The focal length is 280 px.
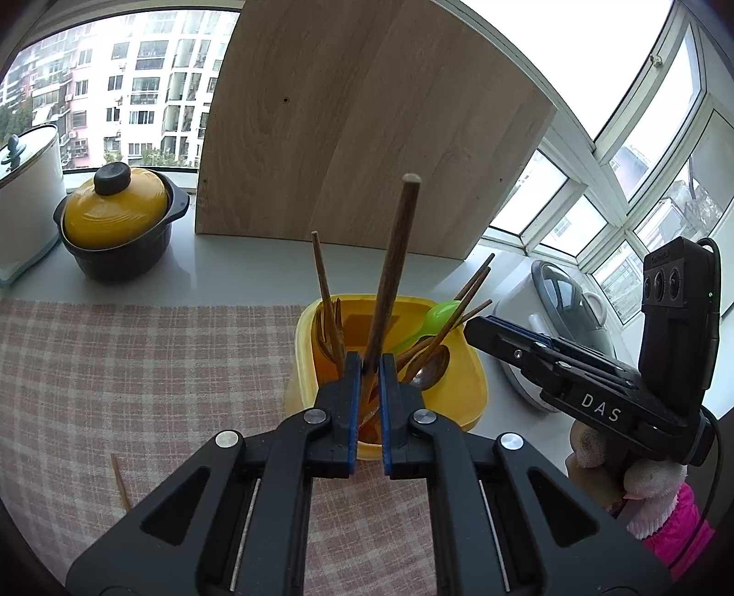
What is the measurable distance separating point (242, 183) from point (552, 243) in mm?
1221

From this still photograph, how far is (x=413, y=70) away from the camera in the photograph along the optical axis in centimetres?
28.8

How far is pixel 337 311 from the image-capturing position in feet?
0.68

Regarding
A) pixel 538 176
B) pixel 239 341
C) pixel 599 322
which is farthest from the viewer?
pixel 538 176

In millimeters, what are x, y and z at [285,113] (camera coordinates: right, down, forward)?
(-100, -214, 286)

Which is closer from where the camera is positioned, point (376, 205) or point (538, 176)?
point (376, 205)

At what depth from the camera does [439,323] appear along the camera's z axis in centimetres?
23.4

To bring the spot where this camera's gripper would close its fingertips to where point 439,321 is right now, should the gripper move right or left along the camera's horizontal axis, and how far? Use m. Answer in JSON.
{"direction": "right", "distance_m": 0.061}

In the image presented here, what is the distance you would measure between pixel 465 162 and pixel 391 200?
149 mm

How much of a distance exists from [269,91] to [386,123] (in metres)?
0.16

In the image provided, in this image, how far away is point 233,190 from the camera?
1.093 ft

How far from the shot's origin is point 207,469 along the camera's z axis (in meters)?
0.05

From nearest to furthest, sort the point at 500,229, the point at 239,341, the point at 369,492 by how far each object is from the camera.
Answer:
the point at 369,492
the point at 239,341
the point at 500,229

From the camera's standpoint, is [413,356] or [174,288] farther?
[174,288]

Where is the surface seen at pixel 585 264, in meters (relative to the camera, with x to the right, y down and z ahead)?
(1.212, -0.140, 1.230)

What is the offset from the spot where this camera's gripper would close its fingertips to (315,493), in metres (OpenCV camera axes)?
(-0.051, 0.162, 0.088)

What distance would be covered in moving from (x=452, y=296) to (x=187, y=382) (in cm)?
45.6

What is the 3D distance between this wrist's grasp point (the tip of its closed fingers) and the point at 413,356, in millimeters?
121

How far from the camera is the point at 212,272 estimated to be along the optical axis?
0.33m

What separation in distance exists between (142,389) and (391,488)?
27.9 centimetres

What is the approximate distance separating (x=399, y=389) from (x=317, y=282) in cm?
32.0

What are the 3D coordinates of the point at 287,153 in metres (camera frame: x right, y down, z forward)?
(-0.104, -0.177, 0.326)

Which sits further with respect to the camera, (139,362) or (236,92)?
(236,92)

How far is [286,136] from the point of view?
309 mm

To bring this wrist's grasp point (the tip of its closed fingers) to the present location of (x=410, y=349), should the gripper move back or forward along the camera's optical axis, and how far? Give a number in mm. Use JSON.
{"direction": "forward", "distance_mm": 115}

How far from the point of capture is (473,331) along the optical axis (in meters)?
0.16

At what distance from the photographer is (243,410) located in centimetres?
24.4
